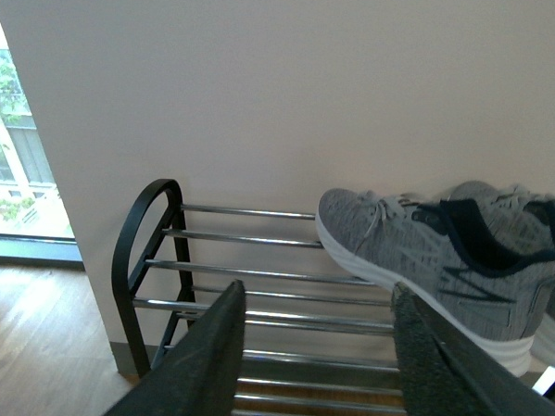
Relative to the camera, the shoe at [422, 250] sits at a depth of 13.3 inches.
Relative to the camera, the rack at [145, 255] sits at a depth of 16.9 inches.
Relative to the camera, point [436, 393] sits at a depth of 2.9 inches.
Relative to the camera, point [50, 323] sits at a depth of 43.1 inches.
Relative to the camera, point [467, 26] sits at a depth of 16.1 inches.
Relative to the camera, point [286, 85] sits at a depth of 17.9 inches.
